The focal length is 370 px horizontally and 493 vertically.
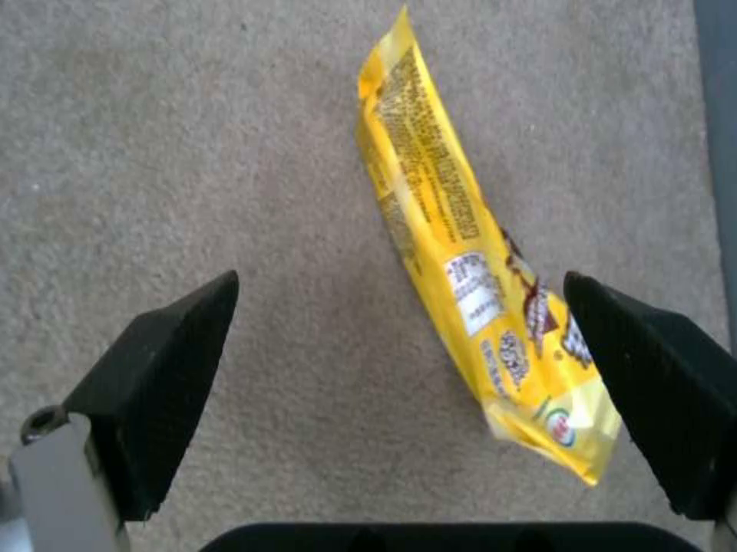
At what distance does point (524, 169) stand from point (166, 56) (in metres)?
0.209

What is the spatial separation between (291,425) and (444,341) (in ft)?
0.267

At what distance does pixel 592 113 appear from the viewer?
276 millimetres

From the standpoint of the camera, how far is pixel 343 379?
17.7 centimetres

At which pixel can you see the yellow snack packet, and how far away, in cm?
(469,299), 19.2 cm

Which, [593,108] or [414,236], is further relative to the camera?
[593,108]

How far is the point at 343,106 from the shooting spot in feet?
0.671

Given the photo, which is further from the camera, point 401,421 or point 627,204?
point 627,204

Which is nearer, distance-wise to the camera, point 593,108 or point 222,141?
point 222,141

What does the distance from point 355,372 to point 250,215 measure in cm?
7.5

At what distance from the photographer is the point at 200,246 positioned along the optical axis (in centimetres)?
16.6

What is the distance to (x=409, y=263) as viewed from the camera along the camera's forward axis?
7.55 inches

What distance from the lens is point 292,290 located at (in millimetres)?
177

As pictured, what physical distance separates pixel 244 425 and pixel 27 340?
8.2 centimetres

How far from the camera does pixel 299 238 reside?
0.183 m

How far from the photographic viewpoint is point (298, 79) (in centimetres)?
19.8

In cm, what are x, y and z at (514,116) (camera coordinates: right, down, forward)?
(9.7, -7.9, 24.8)

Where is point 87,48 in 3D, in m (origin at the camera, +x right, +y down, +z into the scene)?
(-0.123, -0.075, 0.163)
